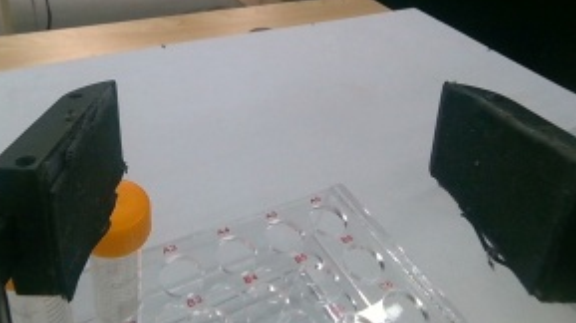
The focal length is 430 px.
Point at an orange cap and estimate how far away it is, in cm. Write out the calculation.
Pixel: (128, 232)
Edge pixels: (115, 256), (141, 189)
Apparent size = sqrt((141 - 115)^2 + (256 - 189)^2) = 72 px
Real size: about 1.9 cm
Depth = focal length * real size / apparent size = 430 * 1.9 / 72 = 11.3 cm
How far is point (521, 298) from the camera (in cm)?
25.7
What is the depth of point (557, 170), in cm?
7.2
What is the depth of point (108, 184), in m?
0.09
